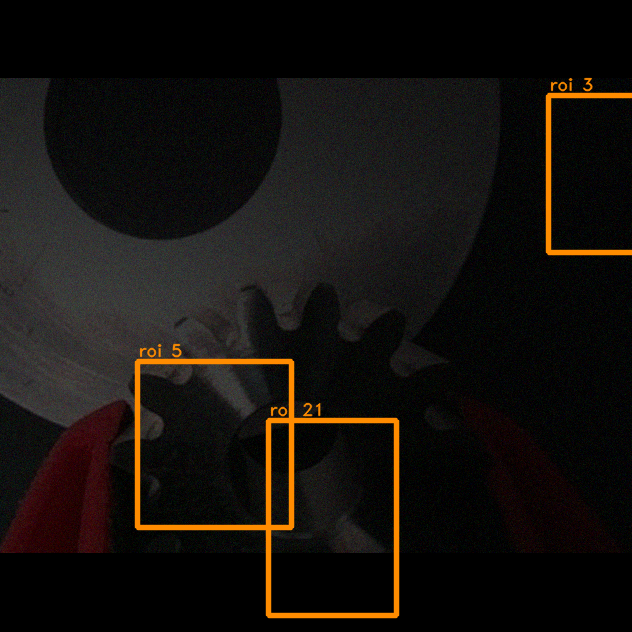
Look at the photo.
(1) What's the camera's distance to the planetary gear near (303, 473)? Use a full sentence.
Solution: The planetary gear near (303, 473) has a depth from the camera of 9.4 cm.
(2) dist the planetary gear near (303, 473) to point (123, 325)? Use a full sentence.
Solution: The distance of the planetary gear near (303, 473) from point (123, 325) is about 6.3 cm.
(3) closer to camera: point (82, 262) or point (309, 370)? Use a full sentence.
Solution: In the depth comparison of point (82, 262) and point (309, 370), the closer one is point (309, 370).
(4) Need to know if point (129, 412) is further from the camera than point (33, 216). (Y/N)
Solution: N
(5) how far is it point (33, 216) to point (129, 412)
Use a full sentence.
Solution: From point (33, 216) to point (129, 412) it is 7.1 cm.
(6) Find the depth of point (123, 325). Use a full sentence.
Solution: In camera coordinates, point (123, 325) has a depth of 14.1 cm.
